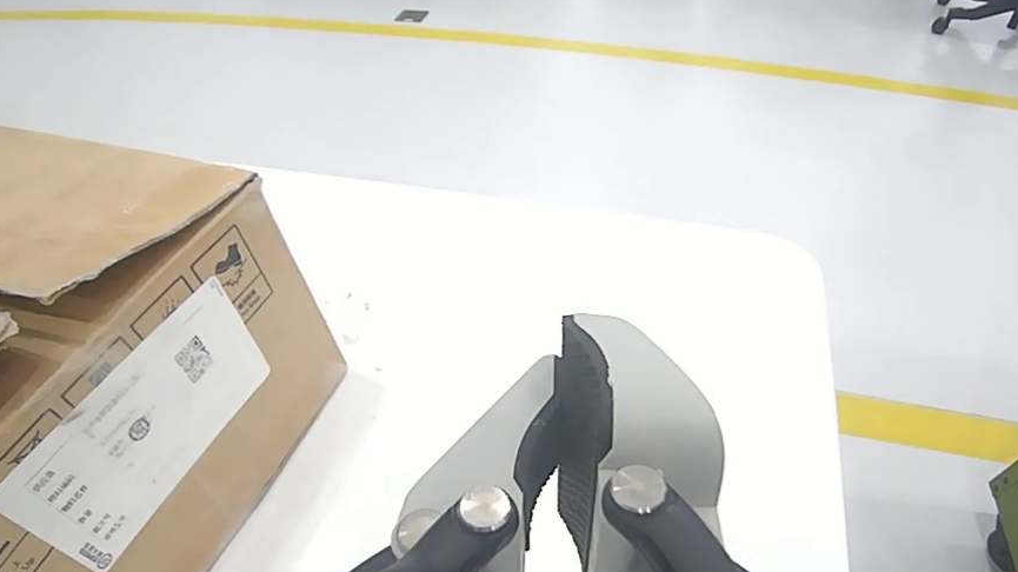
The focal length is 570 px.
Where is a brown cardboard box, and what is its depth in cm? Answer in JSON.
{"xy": [11, 275], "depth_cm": 21.1}
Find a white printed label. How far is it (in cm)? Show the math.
Location: (105, 470)
Edge pixels: (42, 538), (244, 324)
Apparent size = sqrt((244 - 42)**2 + (538 - 324)**2) = 294 px
True size ~ 12.6 cm
Distance from the camera = focal length * true size / apparent size = 570 * 12.6 / 294 = 24.4 cm
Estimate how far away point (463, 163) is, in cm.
156.1
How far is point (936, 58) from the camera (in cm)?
201.4
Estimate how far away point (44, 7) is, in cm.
227.8
